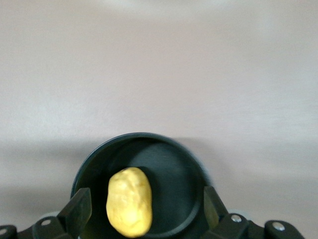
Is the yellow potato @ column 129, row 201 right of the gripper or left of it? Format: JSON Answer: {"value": "left"}
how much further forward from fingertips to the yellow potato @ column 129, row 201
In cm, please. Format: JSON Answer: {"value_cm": 6.7}
